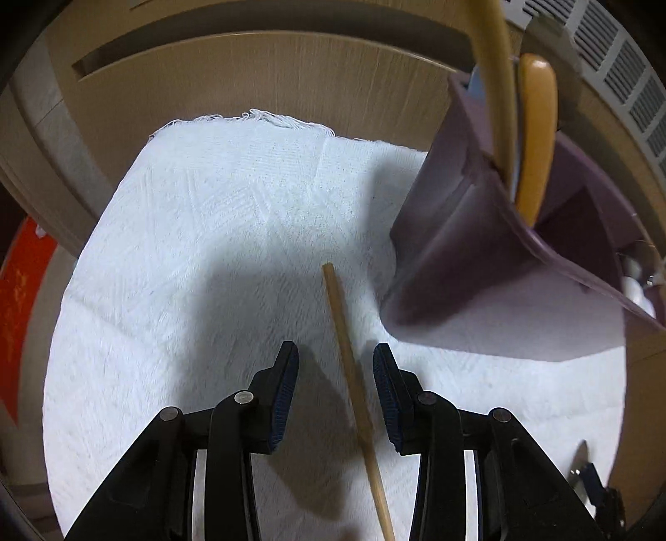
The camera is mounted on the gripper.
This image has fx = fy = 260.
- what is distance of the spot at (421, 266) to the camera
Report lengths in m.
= 0.09
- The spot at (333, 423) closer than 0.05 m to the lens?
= no
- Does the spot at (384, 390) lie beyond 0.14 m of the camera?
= no
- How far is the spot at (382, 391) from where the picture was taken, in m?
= 0.10
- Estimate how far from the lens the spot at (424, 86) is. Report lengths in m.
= 0.13
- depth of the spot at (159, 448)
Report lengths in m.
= 0.05
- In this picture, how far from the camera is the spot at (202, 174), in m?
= 0.16
